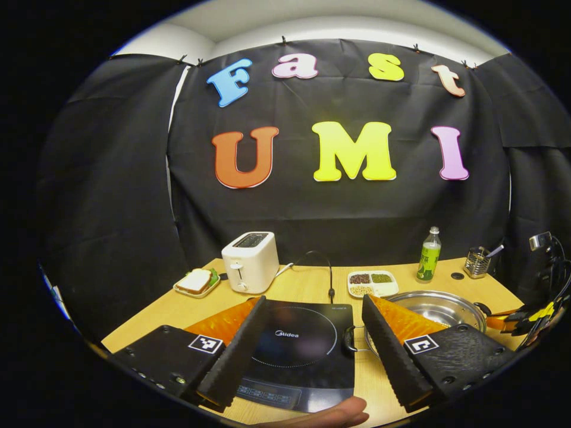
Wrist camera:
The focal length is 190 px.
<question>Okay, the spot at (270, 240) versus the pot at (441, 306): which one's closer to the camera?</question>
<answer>the pot at (441, 306)</answer>
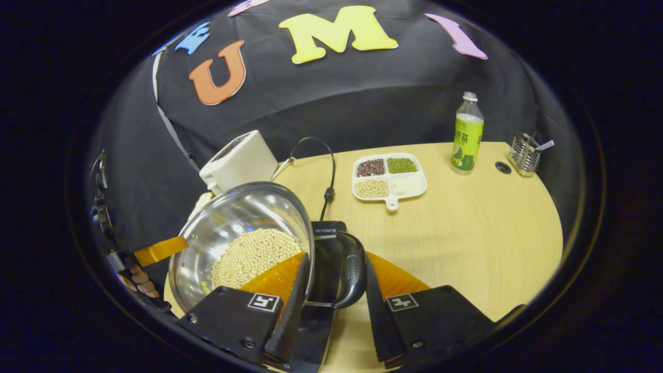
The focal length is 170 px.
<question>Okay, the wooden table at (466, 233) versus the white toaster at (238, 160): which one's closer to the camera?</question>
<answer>the wooden table</answer>
